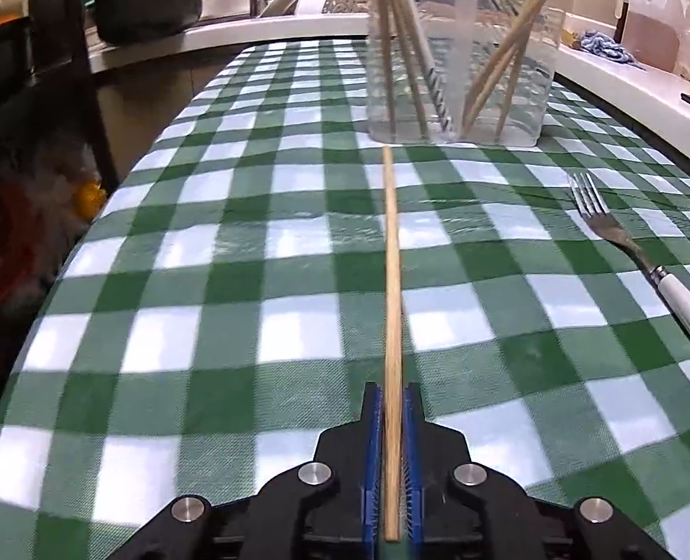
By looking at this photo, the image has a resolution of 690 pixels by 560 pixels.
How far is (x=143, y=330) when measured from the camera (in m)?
0.16

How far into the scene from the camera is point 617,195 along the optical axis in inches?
9.29

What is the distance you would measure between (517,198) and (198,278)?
0.18 m

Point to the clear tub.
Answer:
(462, 39)

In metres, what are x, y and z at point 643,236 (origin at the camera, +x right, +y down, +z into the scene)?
(0.181, -0.029, 0.201)

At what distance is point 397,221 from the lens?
0.678ft

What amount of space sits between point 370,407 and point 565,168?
0.25 metres

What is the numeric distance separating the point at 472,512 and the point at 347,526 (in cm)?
2.4

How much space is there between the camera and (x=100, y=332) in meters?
0.15

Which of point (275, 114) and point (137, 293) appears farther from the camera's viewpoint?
point (275, 114)

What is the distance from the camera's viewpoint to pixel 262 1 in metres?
0.92

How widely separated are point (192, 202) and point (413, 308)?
0.490 ft

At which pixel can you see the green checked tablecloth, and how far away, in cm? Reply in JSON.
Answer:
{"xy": [234, 325], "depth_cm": 15.8}

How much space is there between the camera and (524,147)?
0.969ft

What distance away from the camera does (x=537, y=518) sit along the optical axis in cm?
5.6

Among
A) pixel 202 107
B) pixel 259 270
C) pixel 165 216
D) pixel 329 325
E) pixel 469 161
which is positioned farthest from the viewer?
pixel 202 107

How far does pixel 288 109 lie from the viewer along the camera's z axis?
1.148 feet

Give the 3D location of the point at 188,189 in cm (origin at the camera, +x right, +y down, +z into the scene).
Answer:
(-10.0, -5.7, 24.3)

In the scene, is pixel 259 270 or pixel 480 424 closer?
pixel 480 424
